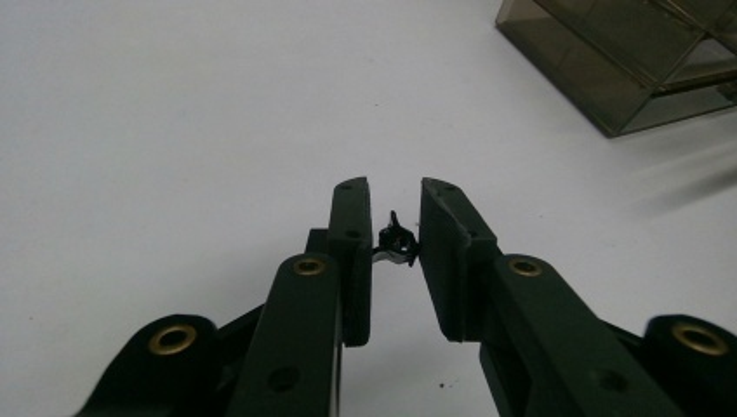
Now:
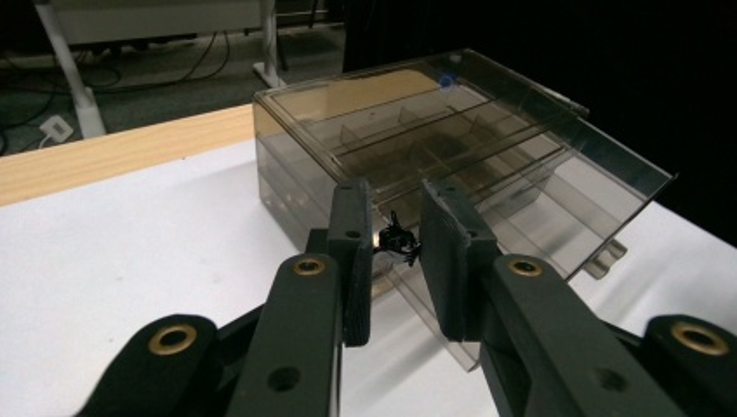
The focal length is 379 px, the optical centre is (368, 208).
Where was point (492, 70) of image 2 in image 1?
out of view
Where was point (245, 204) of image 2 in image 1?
[477, 26]
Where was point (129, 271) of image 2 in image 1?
[378, 56]
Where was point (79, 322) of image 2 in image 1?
[342, 85]
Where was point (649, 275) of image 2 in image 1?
out of view
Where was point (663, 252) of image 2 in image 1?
out of view
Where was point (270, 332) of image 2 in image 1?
on the gripper
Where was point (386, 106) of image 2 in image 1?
out of view
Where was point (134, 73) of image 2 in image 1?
out of view
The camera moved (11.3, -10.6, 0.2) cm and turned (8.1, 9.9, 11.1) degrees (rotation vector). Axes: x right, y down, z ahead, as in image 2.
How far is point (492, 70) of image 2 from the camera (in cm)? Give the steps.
In image 1: out of view, so can't triangulate
Depth ~ 34.4 cm
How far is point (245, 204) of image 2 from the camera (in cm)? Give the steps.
In image 1: (477, 26)
Lens distortion: small
Corrected for the turn = (477, 26) rotated by (-8.1, -9.9, -11.1) degrees = (376, 82)
Disparity in x = 376 - 245 = 131 px
Pixels from centre = 376 - 368 = 8 px
Depth = (focal length * move right - pixels from centre * move ahead) / disparity = (379 * 11.3 - 8 * 0.2) / 131 = (4282.7 - 1.6) / 131 = 4281.1 / 131 = 32.7 cm
